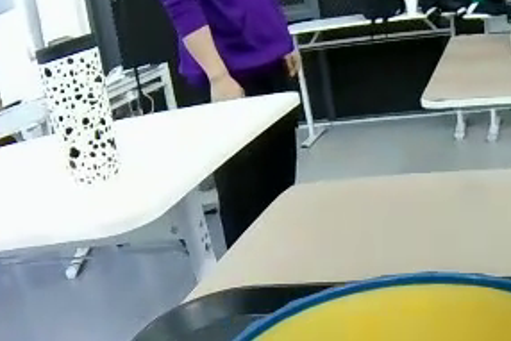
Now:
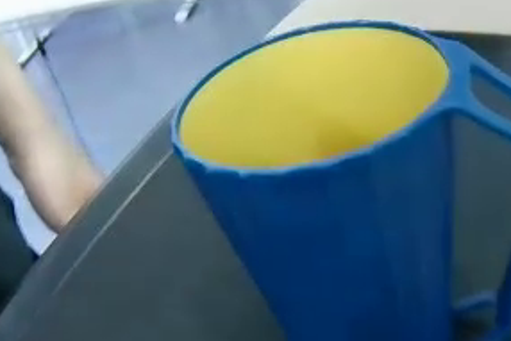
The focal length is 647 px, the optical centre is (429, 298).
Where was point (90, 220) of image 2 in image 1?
out of view
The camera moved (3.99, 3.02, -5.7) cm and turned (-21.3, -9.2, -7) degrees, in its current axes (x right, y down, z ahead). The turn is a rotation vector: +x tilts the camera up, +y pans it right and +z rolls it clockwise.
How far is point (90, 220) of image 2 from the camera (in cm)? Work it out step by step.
Match in image 1: out of view, so can't triangulate
Estimated depth ≈ 32.8 cm
